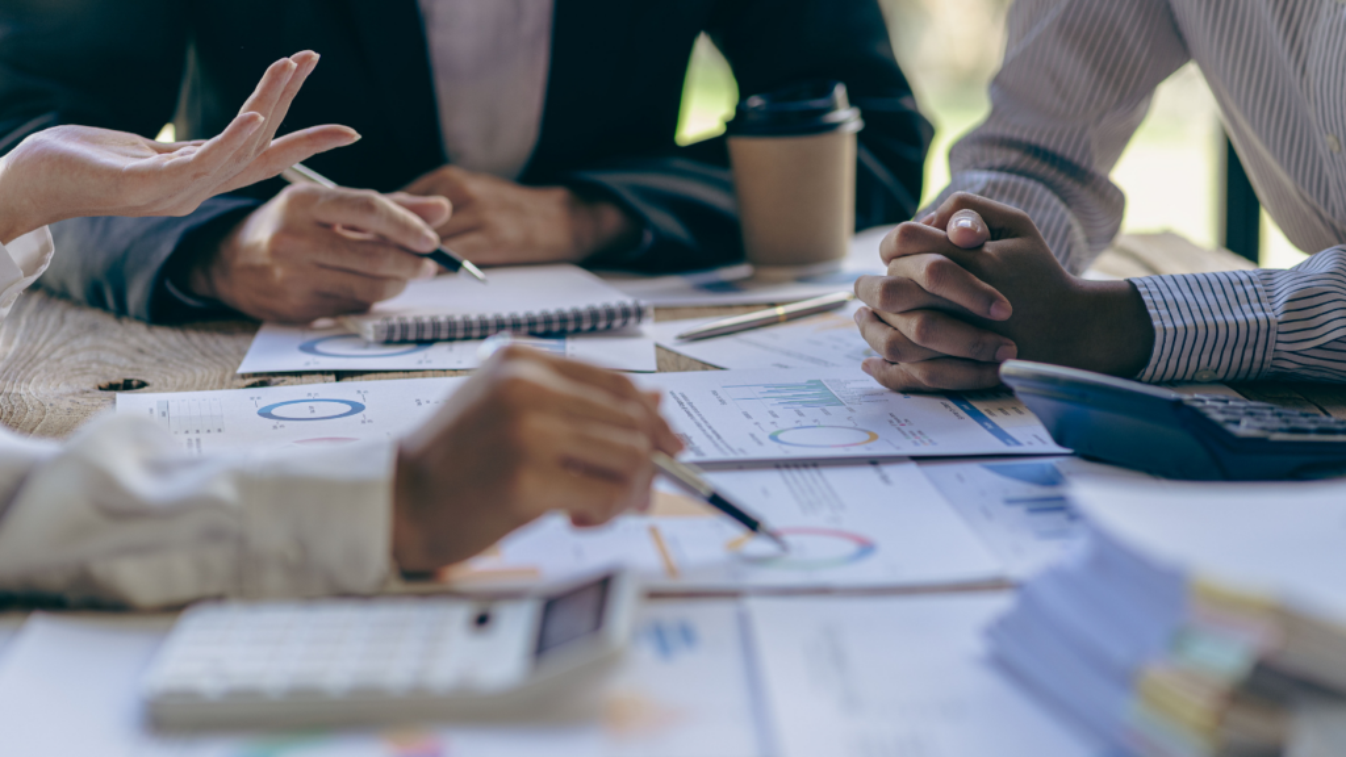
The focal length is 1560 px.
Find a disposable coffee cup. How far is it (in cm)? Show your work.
Pixel: (795, 178)
Edges: (791, 277), (798, 84)
Size in pixels = √((798 - 791)² + (277 - 84)²) = 193 px
Physical size ≈ 12.5 cm
Depth = focal length · physical size / size in pixels = 1560 · 12.5 / 193 = 101.0 cm
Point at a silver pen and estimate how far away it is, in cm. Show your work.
Pixel: (671, 467)
Edges: (483, 342), (789, 550)
Size in pixels = √((789 - 483)² + (550 - 342)²) = 370 px
Physical size ≈ 13.9 cm
Depth = focal length · physical size / size in pixels = 1560 · 13.9 / 370 = 58.6 cm
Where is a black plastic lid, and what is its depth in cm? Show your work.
Pixel: (797, 112)
Edges: (728, 122), (857, 108)
Size in pixels = √((857 - 728)² + (122 - 108)²) = 130 px
Physical size ≈ 8.3 cm
Depth = focal length · physical size / size in pixels = 1560 · 8.3 / 130 = 99.6 cm
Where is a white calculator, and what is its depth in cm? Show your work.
Pixel: (393, 657)
Edges: (147, 678), (627, 642)
Size in pixels = √((627 - 147)² + (678 - 642)²) = 481 px
Physical size ≈ 15.6 cm
Depth = focal length · physical size / size in pixels = 1560 · 15.6 / 481 = 50.6 cm
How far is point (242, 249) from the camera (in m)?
0.914
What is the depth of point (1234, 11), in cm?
92.6
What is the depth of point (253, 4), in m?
1.024
